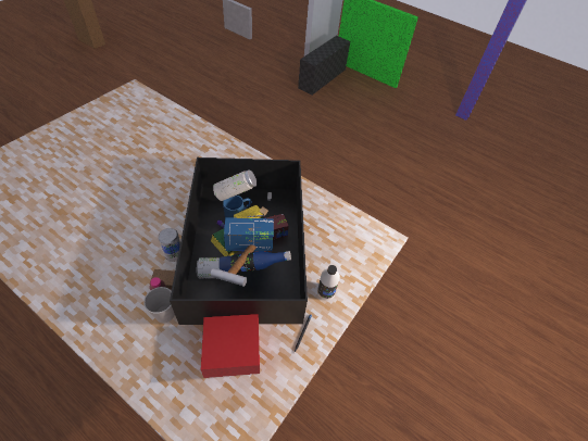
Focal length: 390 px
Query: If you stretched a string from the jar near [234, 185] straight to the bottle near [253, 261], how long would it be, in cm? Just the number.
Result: 32
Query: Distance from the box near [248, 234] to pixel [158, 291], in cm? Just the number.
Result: 33
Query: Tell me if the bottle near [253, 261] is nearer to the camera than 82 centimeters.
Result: No.
